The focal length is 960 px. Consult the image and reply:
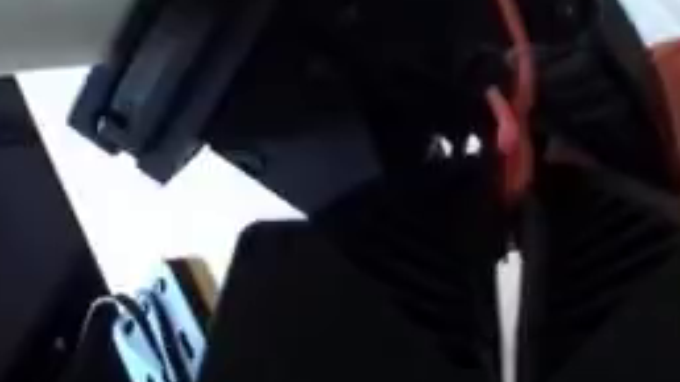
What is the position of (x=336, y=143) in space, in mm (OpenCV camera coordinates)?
(-1, -10, 208)

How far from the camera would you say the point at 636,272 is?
135mm

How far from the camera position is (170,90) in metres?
0.201

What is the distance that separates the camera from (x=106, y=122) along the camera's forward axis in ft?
0.694

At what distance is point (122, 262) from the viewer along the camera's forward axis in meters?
0.558

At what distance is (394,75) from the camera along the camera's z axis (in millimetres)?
198

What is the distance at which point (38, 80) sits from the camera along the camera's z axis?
615 millimetres

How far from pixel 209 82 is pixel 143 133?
19 mm

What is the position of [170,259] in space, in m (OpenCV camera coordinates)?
(-0.082, 0.033, 0.506)

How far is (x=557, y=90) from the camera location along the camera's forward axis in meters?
0.192

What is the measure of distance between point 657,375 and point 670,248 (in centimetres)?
2.6

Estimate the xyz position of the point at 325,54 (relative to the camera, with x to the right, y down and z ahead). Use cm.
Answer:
(-0.3, -2.8, 19.7)

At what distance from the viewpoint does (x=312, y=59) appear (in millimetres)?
198

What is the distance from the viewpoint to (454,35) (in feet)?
0.631

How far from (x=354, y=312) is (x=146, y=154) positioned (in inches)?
3.62
